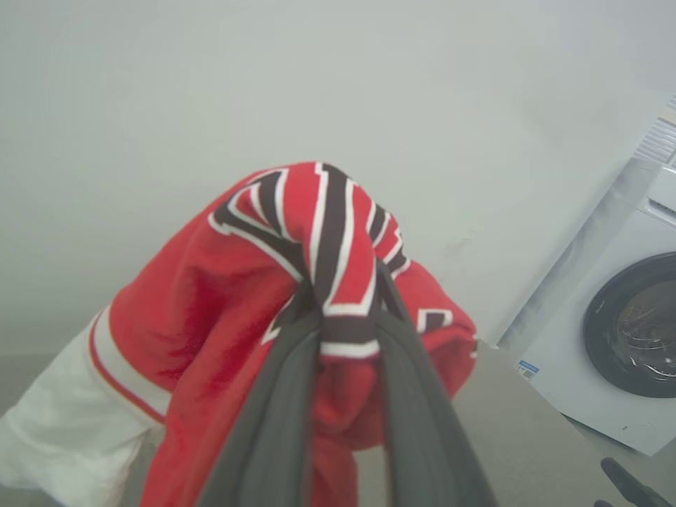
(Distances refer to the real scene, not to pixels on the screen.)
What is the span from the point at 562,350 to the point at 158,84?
1.240 metres

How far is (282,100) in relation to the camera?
478 mm

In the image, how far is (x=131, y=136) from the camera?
433 mm

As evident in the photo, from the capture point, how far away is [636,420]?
1.024 metres

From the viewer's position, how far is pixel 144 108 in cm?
42.3

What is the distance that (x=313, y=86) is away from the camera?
484mm

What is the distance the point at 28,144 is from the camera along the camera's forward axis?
39.8cm

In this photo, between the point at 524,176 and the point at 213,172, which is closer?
the point at 213,172

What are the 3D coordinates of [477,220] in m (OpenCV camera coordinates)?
(0.318, -0.076, 0.762)

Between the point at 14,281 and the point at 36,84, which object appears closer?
the point at 36,84

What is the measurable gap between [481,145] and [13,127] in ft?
2.310

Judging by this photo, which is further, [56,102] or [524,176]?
[524,176]

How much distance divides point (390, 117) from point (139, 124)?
357 millimetres

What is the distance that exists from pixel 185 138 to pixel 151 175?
2.67 inches

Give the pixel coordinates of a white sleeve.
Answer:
(48,436)

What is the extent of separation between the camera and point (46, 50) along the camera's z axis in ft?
1.185

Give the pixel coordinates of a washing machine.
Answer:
(674, 330)

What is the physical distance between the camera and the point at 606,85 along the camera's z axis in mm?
630

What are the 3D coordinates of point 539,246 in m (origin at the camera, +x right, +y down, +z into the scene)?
(0.559, -0.020, 0.914)
